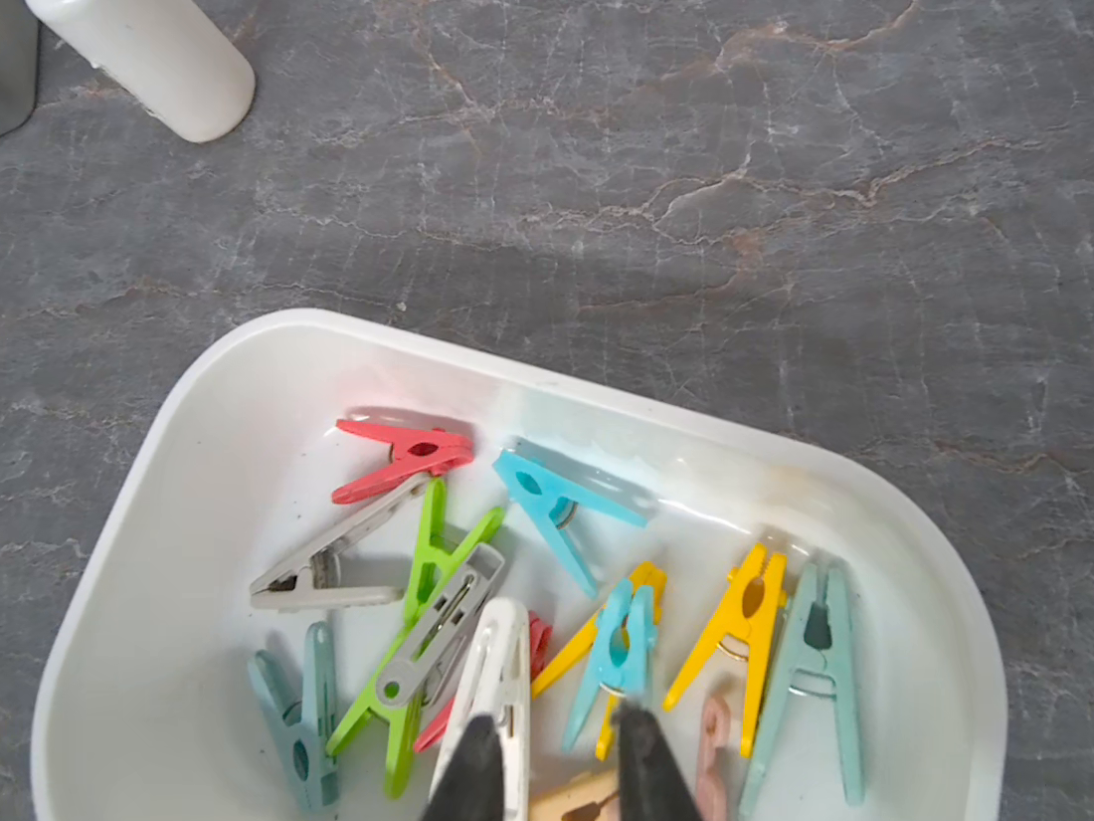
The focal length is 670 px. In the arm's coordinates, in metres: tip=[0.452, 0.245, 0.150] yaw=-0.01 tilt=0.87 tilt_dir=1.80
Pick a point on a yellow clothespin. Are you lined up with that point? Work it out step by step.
Yellow clothespin: pixel (747, 611)
Going straight down, the gripper lands at: (658, 706)
Error right in the picture ≈ 0.029 m
Error up in the picture ≈ 0.025 m
Picture right, in the arm's axes = (cos(yaw), sin(yaw)) = (cos(-0.01), sin(-0.01)) = (1.000, -0.010)
Picture up, in the arm's axes = (-sin(yaw), cos(yaw)) = (0.010, 1.000)
Move = error right × picture right + error up × picture up = 0.029 × (1.000, -0.010) + 0.025 × (0.010, 1.000) = (0.029, 0.025) m
New position = tip + move = (0.452, 0.245) + (0.029, 0.025) = (0.481, 0.270) m
Length of the move = √(0.029² + 0.025²) = 0.038 m
Lined up (within 0.02 m)? 0.038 ≥ 0.02, so no
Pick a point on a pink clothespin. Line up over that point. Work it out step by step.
Pink clothespin: pixel (436, 450)
Going straight down, the gripper lands at: (658, 706)
Error right in the picture ≈ -0.078 m
Error up in the picture ≈ 0.080 m
Picture right, in the arm's axes = (cos(yaw), sin(yaw)) = (cos(-0.01), sin(-0.01)) = (1.000, -0.010)
Picture up, in the arm's axes = (-sin(yaw), cos(yaw)) = (0.010, 1.000)
Move = error right × picture right + error up × picture up = -0.078 × (1.000, -0.010) + 0.080 × (0.010, 1.000) = (-0.077, 0.081) m
New position = tip + move = (0.452, 0.245) + (-0.077, 0.081) = (0.375, 0.326) m
Length of the move = √((-0.077)² + 0.081²) = 0.112 m
Lined up before moving (within 0.02 m)? 0.112 ≥ 0.02, so no
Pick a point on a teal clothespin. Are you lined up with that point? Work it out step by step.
Teal clothespin: pixel (814, 649)
Going straight down, the gripper lands at: (658, 706)
Error right in the picture ≈ 0.047 m
Error up in the picture ≈ 0.015 m
Picture right, in the arm's axes = (cos(yaw), sin(yaw)) = (cos(-0.01), sin(-0.01)) = (1.000, -0.010)
Picture up, in the arm's axes = (-sin(yaw), cos(yaw)) = (0.010, 1.000)
Move = error right × picture right + error up × picture up = 0.047 × (1.000, -0.010) + 0.015 × (0.010, 1.000) = (0.047, 0.015) m
New position = tip + move = (0.452, 0.245) + (0.047, 0.015) = (0.499, 0.260) m
Length of the move = √(0.047² + 0.015²) = 0.049 m
Lined up (within 0.02 m)? 0.049 ≥ 0.02, so no
